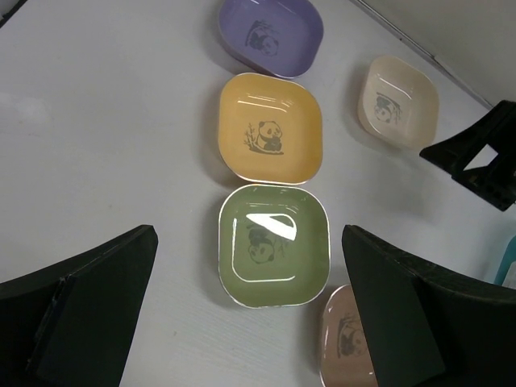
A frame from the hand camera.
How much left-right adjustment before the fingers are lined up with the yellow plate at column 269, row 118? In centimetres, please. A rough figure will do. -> It comes to 2 cm right.
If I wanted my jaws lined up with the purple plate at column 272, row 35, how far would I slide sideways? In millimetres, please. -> 26 mm right, more or less.
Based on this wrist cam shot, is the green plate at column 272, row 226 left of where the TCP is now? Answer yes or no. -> no
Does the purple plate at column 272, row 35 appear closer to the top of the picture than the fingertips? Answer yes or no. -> Yes.
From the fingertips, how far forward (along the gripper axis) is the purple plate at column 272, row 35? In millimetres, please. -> The purple plate at column 272, row 35: 392 mm.
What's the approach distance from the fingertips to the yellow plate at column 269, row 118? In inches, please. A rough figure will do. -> Roughly 11 in ahead of the tips.
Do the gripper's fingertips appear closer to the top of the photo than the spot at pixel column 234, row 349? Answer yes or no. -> Yes.
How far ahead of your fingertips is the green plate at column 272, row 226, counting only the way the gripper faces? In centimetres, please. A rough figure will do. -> 15 cm.
